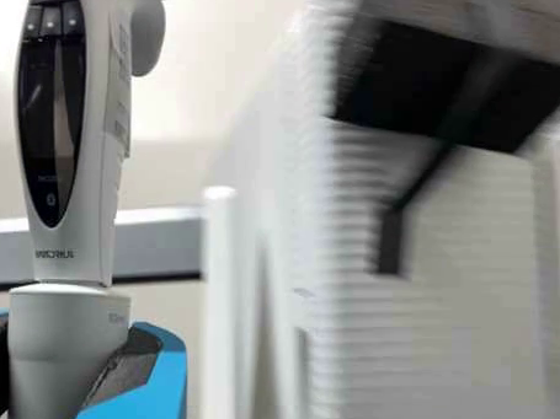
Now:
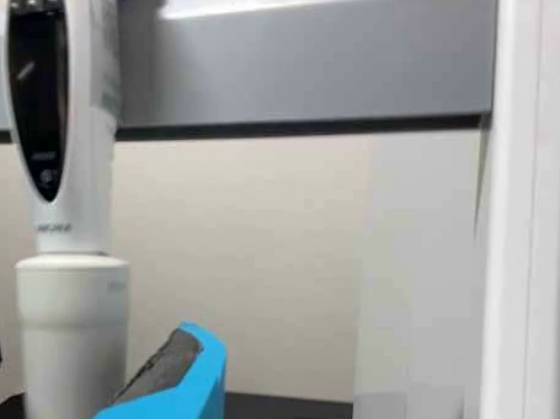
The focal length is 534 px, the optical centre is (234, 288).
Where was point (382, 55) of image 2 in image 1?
[162, 248]
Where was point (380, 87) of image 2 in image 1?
[162, 262]
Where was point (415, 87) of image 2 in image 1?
[178, 263]
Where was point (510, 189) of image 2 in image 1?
[218, 308]
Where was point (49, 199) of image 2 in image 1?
moved
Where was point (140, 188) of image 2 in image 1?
hidden
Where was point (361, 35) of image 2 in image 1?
[152, 238]
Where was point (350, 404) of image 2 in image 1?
out of view
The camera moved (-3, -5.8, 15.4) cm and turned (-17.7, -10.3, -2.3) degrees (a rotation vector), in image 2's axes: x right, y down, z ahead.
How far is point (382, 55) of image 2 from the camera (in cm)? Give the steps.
Match in image 1: (162, 248)
Lens distortion: small
With the camera's turn undone = (162, 248) rotated by (17.7, 10.3, 2.3) degrees = (263, 72)
Disparity in x = 263 - 382 = -119 px
Pixels from centre = 263 - 234 = 29 px
Depth = (focal length * move right - pixels from centre * move ahead) / disparity = (534 * (-3) - 29 * 15.4) / (-119) = (-1602 - 446.6) / (-119) = -2048.6 / (-119) = 17.2 cm
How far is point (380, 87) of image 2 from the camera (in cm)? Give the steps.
Match in image 1: (162, 262)
Lens distortion: small
With the camera's turn undone = (162, 262) rotated by (17.7, 10.3, 2.3) degrees = (262, 88)
Disparity in x = 262 - 380 = -118 px
Pixels from centre = 262 - 234 = 28 px
Depth = (focal length * move right - pixels from centre * move ahead) / disparity = (534 * (-3) - 28 * 15.4) / (-118) = (-1602 - 431.2) / (-118) = -2033.2 / (-118) = 17.2 cm
